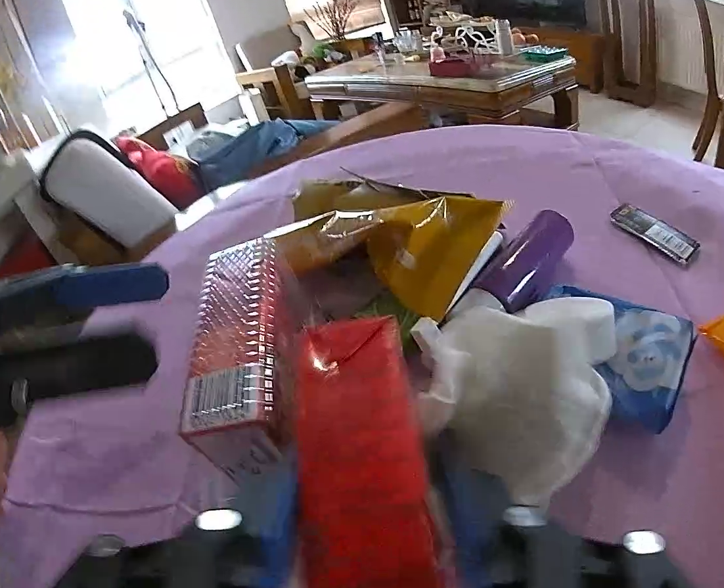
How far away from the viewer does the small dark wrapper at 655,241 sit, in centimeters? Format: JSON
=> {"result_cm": 18.3}
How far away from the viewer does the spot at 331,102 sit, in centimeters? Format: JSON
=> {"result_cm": 225.8}
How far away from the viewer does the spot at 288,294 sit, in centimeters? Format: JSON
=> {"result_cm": 16.9}
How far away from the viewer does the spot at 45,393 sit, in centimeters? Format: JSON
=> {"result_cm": 7.3}
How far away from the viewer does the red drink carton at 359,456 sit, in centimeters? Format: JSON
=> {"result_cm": 9.2}
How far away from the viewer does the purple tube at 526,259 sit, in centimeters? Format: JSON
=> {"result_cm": 16.8}
